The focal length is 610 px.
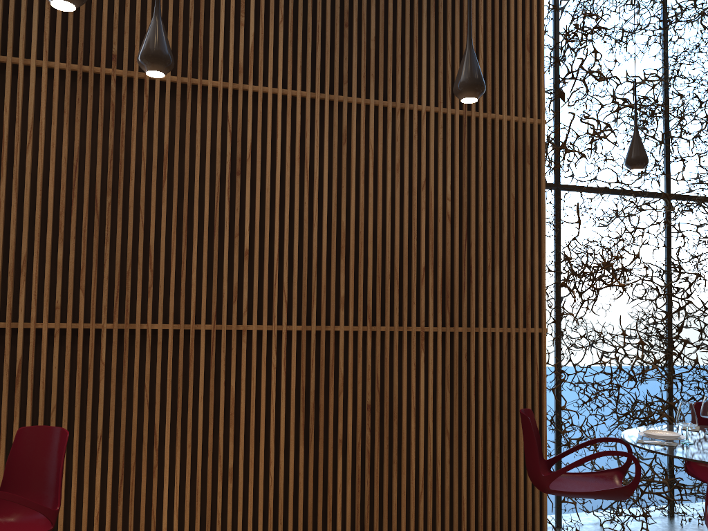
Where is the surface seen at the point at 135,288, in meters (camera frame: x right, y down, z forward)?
(-1.65, 0.05, 4.63)

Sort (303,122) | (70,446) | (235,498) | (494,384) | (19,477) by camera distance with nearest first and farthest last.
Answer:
(19,477) → (70,446) → (235,498) → (303,122) → (494,384)

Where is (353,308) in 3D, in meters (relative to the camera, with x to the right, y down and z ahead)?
(0.00, 0.22, 5.10)

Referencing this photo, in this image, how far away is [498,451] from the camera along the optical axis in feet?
17.5

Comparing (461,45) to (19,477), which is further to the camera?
(461,45)

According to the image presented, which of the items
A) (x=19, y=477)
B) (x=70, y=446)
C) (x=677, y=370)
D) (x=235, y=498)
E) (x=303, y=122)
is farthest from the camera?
(x=677, y=370)

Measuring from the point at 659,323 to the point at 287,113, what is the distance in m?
4.11

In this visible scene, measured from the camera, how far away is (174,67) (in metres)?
4.80

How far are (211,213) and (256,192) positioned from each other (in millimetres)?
384

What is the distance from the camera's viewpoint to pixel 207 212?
187 inches

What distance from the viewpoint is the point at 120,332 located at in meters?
4.58

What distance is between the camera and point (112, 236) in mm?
4604

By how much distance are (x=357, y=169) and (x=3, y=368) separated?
10.1 ft

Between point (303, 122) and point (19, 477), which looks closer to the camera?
point (19, 477)

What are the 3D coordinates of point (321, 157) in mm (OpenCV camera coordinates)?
(-267, -1036, 5092)

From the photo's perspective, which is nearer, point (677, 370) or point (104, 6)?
point (104, 6)

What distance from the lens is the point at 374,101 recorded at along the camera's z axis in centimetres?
520

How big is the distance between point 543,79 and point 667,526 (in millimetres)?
4506

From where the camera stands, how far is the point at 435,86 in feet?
17.8

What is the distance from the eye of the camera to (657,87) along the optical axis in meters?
6.61

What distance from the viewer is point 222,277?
4.81 m

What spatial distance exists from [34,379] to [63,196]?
1.34 meters

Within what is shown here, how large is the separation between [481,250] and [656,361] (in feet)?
7.08
